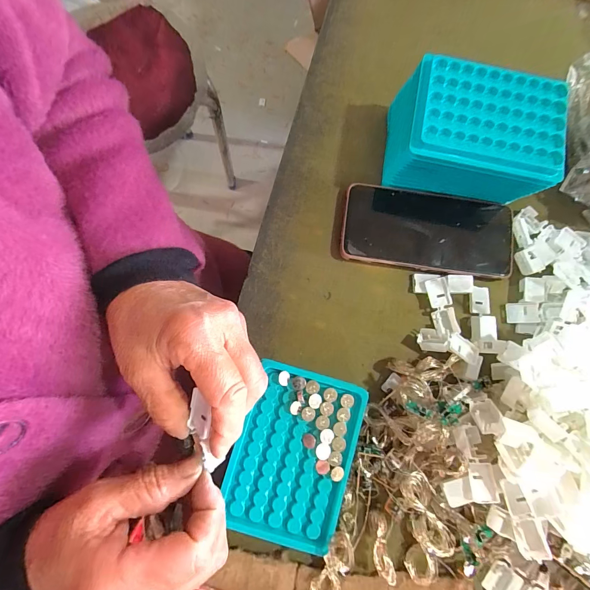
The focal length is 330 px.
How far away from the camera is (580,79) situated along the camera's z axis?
33.6cm

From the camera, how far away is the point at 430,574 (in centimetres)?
27.2

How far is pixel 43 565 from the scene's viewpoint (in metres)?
0.173

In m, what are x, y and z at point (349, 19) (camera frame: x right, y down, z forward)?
(0.062, -0.312, 0.378)

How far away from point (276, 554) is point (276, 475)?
0.232ft

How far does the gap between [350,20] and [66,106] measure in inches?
12.61

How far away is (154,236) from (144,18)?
63.2 cm

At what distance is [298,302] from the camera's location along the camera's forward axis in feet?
1.055

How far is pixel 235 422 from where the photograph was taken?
0.638ft

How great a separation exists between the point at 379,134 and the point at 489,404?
0.277 meters

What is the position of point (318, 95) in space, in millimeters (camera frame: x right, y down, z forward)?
(25, -212, 356)

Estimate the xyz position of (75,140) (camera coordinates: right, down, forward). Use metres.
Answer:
(-0.153, -0.108, 0.233)

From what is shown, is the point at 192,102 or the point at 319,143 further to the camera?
the point at 192,102

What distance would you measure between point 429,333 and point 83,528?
28.9 cm

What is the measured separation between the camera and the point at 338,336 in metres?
0.318

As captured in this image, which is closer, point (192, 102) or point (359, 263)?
point (359, 263)

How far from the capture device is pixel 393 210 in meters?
0.366

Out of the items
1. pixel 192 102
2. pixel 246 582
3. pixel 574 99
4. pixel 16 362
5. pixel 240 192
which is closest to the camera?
pixel 16 362

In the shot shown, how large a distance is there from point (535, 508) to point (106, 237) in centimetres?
35.2

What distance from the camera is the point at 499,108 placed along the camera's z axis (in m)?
0.278

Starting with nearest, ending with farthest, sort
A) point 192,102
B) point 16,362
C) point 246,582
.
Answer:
point 16,362
point 246,582
point 192,102

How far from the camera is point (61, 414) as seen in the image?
21.0 centimetres

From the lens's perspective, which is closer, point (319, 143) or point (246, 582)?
point (246, 582)
